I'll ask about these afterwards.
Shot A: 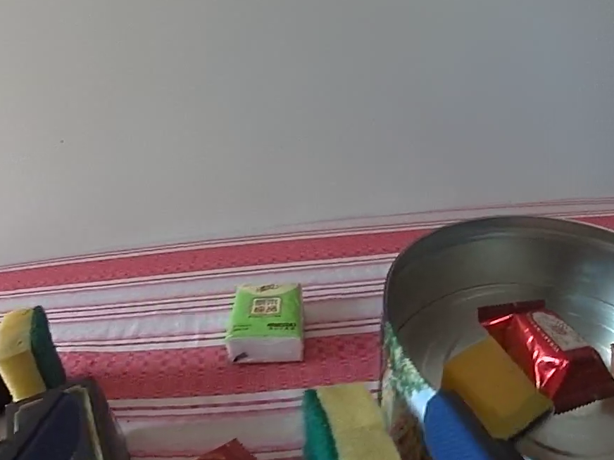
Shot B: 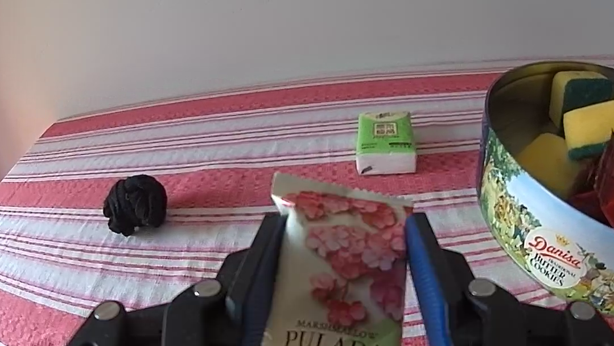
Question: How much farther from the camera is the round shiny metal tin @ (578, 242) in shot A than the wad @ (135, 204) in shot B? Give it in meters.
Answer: 0.050

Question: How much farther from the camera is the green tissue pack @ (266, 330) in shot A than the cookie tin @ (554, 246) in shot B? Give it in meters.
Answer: 0.111

